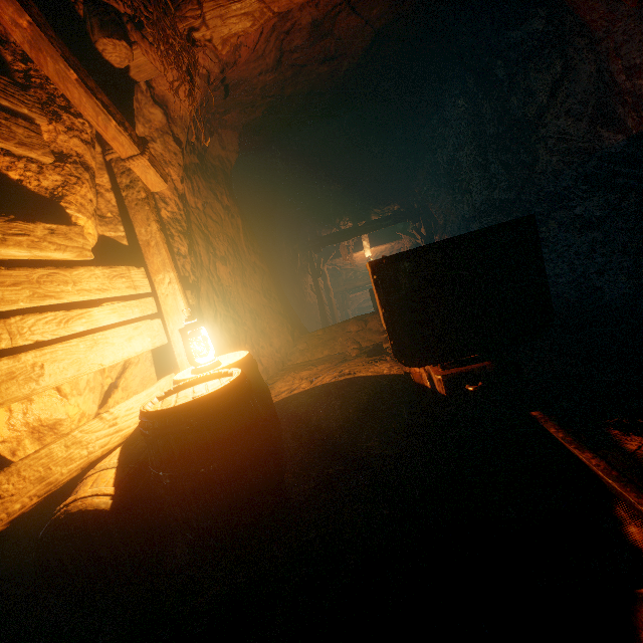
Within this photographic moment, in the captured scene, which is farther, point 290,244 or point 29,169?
point 290,244

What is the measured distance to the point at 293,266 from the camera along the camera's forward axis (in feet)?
34.7

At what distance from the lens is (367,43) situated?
15.2 ft

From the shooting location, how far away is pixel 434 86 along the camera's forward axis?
6508mm

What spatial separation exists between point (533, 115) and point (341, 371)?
466 centimetres

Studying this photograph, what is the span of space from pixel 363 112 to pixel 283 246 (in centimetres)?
430

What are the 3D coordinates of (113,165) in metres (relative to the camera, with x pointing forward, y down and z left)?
(2.76, -1.34, 1.79)

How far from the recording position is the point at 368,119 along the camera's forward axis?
744 centimetres

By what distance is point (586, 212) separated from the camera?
4.48 m

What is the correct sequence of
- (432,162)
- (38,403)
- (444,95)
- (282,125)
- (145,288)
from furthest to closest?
(432,162)
(444,95)
(282,125)
(145,288)
(38,403)

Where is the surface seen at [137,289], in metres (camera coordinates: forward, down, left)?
(2.80, -0.28, 1.61)

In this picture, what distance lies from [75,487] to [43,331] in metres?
0.97

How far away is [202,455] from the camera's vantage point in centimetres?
165

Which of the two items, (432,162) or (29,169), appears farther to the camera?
(432,162)

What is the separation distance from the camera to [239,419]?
1777mm

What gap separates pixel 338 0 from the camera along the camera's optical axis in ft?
12.1

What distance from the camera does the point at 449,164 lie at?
8.06 metres

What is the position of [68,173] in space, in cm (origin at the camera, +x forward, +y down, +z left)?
(243, -112, 191)

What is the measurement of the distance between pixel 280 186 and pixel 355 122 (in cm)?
262

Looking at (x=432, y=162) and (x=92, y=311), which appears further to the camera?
(x=432, y=162)

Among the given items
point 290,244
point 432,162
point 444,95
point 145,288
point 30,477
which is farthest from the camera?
point 290,244

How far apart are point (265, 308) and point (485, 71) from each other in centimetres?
541

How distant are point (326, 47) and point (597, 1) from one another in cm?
300
